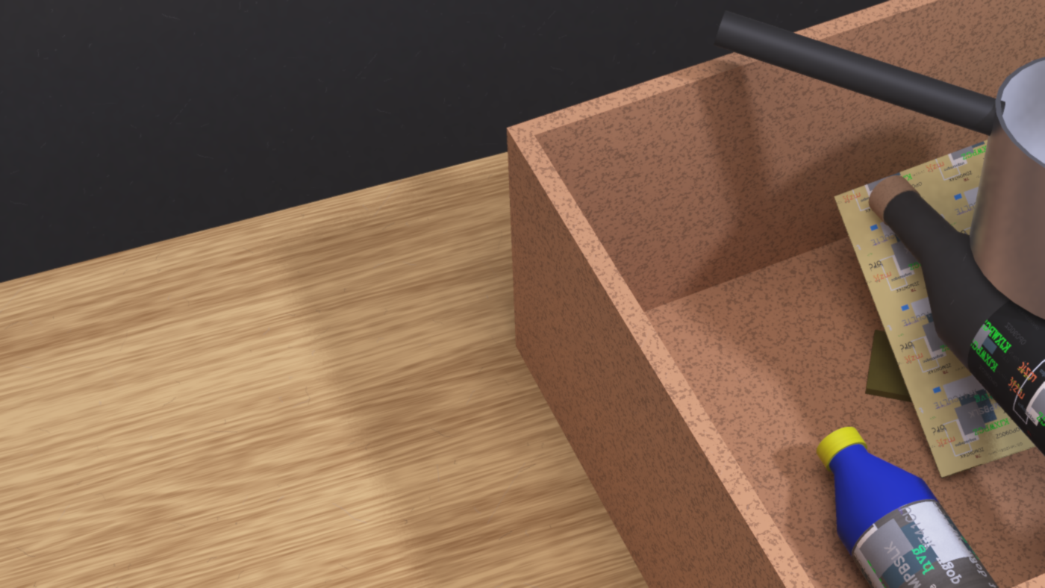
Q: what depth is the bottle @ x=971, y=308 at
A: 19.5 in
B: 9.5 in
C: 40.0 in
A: C: 40.0 in
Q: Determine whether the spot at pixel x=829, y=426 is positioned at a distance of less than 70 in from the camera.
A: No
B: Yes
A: B: Yes
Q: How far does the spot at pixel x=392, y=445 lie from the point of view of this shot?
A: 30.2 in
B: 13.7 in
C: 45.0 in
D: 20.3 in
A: C: 45.0 in
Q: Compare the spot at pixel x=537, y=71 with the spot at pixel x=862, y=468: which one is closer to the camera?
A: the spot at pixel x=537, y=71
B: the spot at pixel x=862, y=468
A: B: the spot at pixel x=862, y=468
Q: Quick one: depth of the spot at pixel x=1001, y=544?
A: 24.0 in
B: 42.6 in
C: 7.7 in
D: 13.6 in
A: B: 42.6 in
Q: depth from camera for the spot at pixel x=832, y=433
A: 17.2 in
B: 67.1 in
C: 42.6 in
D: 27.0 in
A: C: 42.6 in
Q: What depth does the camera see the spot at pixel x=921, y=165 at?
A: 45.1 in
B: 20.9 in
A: A: 45.1 in
